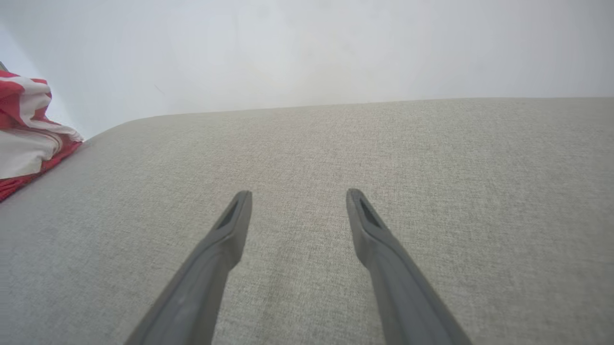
The scene depth at pixel (464,300) is 0.108 meters.
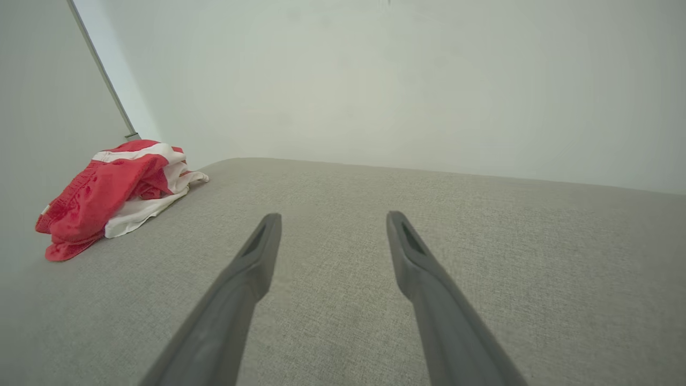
The scene depth at pixel (581,245) is 0.217 meters.
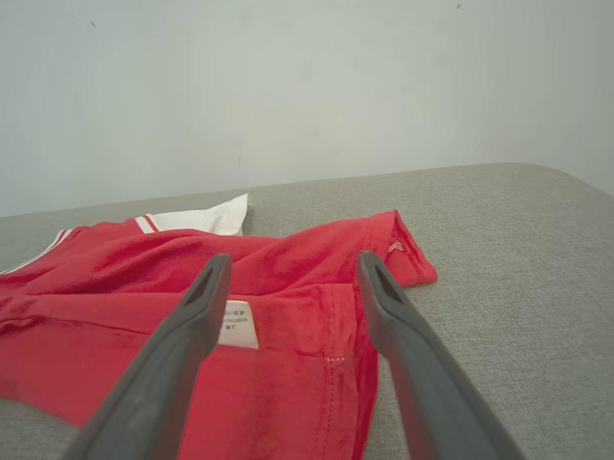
The scene depth at pixel (469,183) is 0.392 meters.
